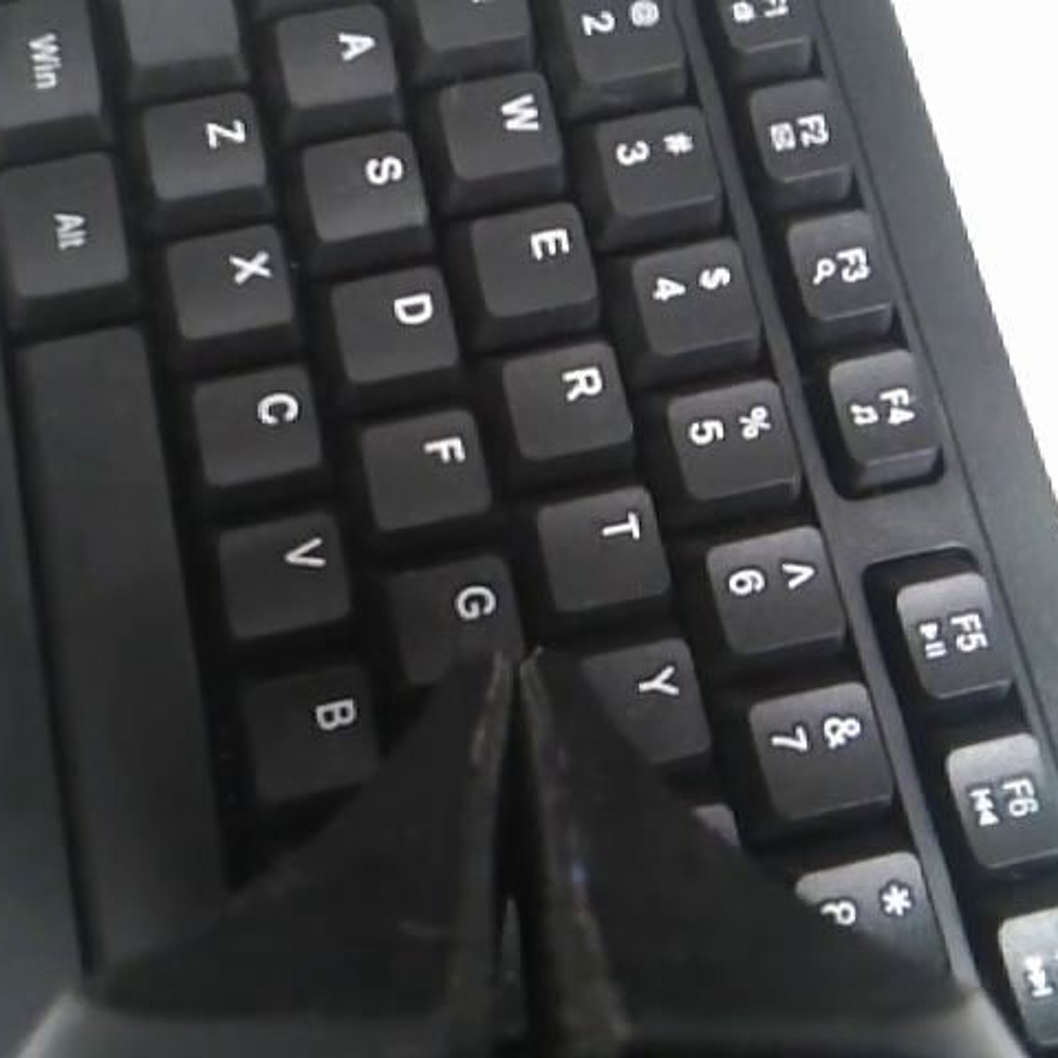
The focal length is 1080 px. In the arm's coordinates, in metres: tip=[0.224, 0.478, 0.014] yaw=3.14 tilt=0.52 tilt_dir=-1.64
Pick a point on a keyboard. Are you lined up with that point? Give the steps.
Keyboard: pixel (329, 342)
Spot straight below the gripper: (513, 786)
Error right in the picture ≈ -0.023 m
Error up in the picture ≈ 0.053 m
Picture right, in the arm's axes = (cos(yaw), sin(yaw)) = (cos(3.14), sin(3.14)) = (-1.000, 0.002)
Picture up, in the arm's axes = (-sin(yaw), cos(yaw)) = (-0.002, -1.000)
Move = error right × picture right + error up × picture up = -0.023 × (-1.000, 0.002) + 0.053 × (-0.002, -1.000) = (0.023, -0.053) m
Target = tip + move = (0.224, 0.478) + (0.023, -0.053) = (0.247, 0.425) m
Distance to move = √(0.023² + (-0.053)²) = 0.058 m
Lined up (within 0.02 m)? 0.058 ≥ 0.02, so no
